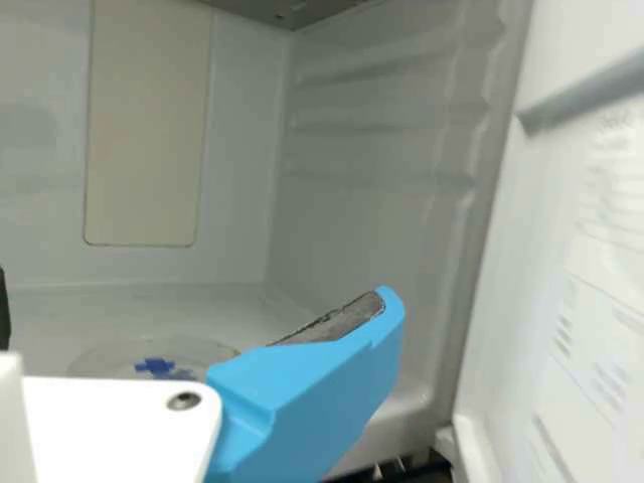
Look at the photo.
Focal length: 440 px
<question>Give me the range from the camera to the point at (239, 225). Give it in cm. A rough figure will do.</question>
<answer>48 centimetres</answer>
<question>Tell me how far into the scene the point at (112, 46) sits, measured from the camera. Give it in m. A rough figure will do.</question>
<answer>0.39 metres</answer>
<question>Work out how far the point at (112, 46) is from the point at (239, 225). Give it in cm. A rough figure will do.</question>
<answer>20 centimetres</answer>
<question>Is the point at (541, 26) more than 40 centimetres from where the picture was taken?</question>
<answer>nope</answer>
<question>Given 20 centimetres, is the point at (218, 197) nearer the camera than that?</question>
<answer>nope</answer>
